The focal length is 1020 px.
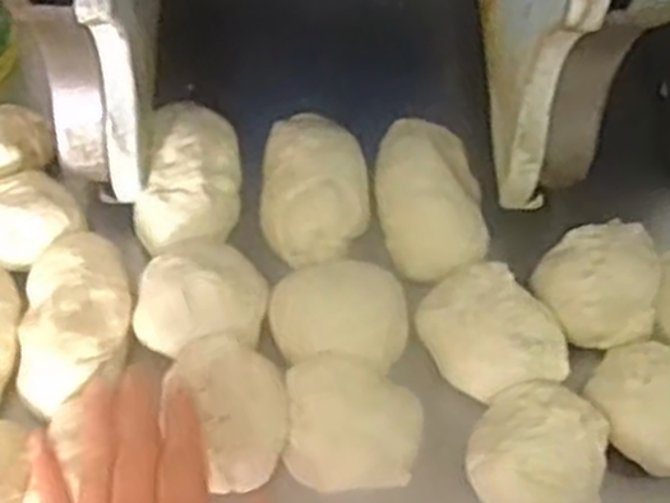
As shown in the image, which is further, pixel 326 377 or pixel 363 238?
pixel 363 238

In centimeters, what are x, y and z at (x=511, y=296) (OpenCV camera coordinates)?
(8.9, 2.4, 52.6)

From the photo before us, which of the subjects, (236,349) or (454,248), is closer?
(236,349)

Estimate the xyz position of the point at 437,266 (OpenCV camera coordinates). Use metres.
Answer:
(0.055, 0.008, 0.563)

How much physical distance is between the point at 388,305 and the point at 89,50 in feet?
0.644

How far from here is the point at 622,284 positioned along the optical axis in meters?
0.530

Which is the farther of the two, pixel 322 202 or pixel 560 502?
pixel 322 202

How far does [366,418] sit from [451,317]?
0.242ft

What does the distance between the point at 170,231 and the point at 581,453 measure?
240 mm

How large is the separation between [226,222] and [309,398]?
121 millimetres

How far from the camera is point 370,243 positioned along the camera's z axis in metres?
0.577

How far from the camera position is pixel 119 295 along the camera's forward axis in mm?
527

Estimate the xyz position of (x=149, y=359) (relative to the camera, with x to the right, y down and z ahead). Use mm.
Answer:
(-97, 57, 528)

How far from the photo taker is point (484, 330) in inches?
20.55

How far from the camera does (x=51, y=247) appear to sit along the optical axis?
540 mm

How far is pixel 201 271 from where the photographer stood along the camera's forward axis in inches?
20.51

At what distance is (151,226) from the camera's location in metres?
0.557

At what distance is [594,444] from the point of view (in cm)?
49.2

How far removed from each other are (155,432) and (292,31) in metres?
0.332

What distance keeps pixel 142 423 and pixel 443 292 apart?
17.8 centimetres

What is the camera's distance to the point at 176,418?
442 millimetres
